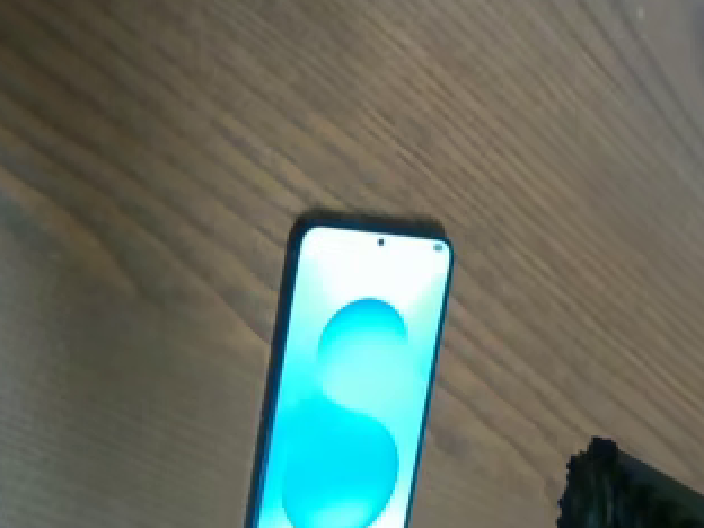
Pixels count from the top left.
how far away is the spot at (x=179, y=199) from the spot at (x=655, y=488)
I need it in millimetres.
About 197 mm.
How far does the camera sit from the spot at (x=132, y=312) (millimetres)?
About 250 mm.
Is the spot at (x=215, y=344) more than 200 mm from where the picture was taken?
Yes.
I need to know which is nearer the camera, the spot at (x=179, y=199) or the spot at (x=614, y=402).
The spot at (x=179, y=199).
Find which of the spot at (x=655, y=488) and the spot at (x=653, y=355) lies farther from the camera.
The spot at (x=653, y=355).
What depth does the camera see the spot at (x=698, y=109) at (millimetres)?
About 410 mm.
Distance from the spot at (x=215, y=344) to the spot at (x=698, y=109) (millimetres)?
About 288 mm.
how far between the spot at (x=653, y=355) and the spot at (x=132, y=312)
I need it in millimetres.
About 290 mm.
